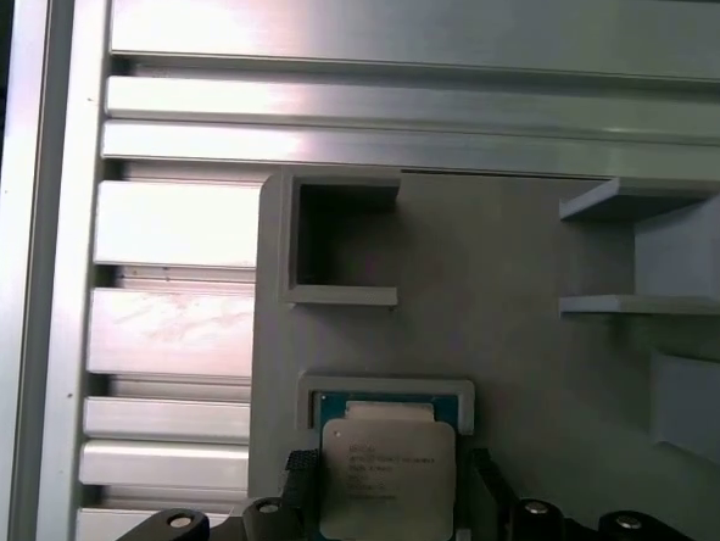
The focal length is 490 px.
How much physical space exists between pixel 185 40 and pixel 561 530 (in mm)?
197

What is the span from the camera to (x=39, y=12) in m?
0.183

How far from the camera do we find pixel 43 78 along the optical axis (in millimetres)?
182

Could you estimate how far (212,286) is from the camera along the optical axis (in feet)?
0.589

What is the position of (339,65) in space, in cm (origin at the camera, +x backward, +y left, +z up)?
(-18.3, 0.8, 7.8)

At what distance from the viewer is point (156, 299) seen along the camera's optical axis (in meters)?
0.177

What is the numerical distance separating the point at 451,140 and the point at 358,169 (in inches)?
2.39

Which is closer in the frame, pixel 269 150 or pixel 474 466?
pixel 474 466

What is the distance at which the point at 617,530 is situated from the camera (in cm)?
9.9

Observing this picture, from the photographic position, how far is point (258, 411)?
6.56 inches

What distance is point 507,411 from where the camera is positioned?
0.168 meters

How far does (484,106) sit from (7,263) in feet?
0.612

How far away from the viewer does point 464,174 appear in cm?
18.2

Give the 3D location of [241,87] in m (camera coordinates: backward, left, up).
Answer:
(-0.183, 0.045, 0.069)

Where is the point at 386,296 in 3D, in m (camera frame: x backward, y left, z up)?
(-0.132, -0.007, -0.007)

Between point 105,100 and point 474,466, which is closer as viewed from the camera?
point 474,466

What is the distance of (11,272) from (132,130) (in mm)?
68

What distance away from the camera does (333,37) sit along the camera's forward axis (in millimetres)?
184

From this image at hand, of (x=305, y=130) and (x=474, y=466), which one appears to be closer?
(x=474, y=466)

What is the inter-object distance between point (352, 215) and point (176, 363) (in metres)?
0.084

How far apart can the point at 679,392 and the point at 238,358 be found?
5.97 inches
